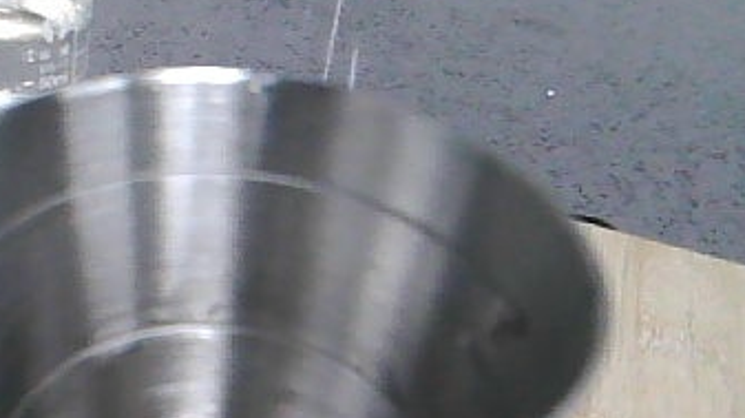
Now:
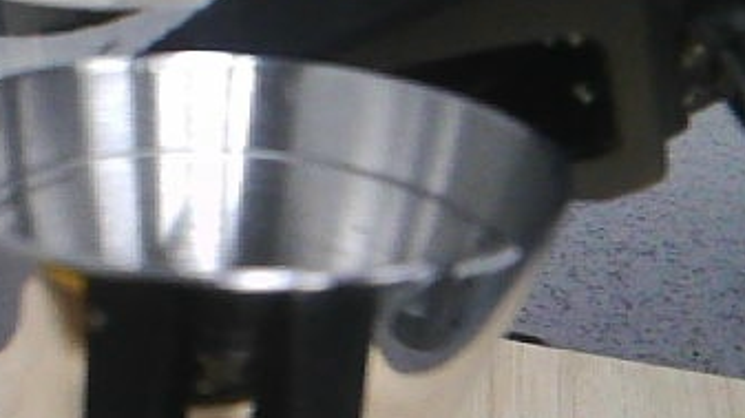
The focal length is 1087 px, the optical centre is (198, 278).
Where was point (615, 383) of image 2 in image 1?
[682, 271]
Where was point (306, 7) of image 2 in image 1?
moved
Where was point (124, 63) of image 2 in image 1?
moved
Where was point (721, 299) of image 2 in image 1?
out of view
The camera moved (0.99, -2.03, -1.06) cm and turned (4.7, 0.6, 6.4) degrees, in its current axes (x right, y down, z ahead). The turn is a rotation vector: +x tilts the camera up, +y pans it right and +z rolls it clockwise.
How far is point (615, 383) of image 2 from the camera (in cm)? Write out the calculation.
Match in image 1: (682, 271)
Lens distortion: small
Corrected for the turn = (682, 271) rotated by (-4.7, -0.6, -6.4) degrees = (670, 307)
Disparity in y = 307 − 383 = -76 px
Pixels from centre = 307 − 278 = 29 px
Depth = (focal length × move down − pixels from centre × move ahead) / disparity = (1087 × (-2.03) − 29 × (-1.06)) / (-76) = (-2206.61 − (-30.74)) / (-76) = -2175.87 / (-76) = 28.6 cm
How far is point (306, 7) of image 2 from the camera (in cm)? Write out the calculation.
Match in image 1: it moved, so can't triangulate
Depth ≈ 10.1 cm
